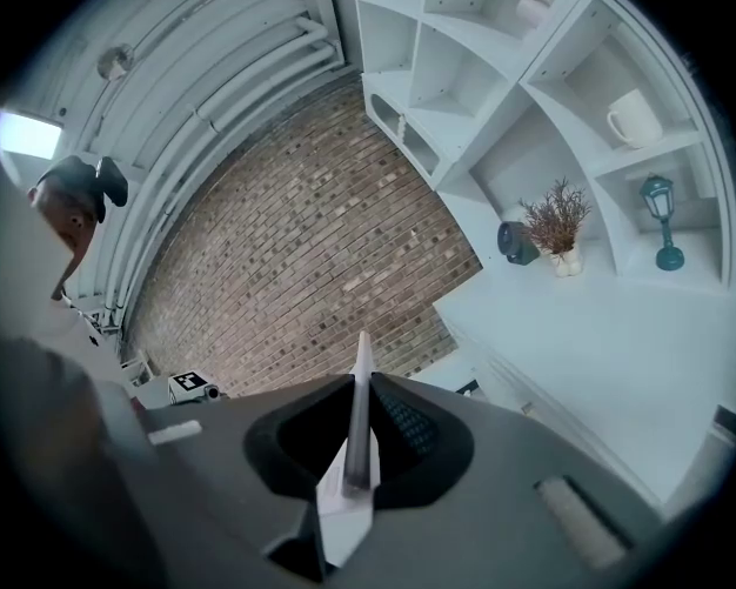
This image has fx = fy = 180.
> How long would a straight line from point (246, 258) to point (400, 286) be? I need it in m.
About 1.082 metres.
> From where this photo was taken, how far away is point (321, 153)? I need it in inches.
Depth: 38.4 inches.
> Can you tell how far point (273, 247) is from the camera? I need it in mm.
Maybe 1082 millimetres.
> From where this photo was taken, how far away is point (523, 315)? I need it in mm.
Roughly 407 millimetres from the viewpoint.
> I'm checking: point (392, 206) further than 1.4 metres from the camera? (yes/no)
No
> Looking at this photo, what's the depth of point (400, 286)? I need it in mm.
1075 millimetres or so.
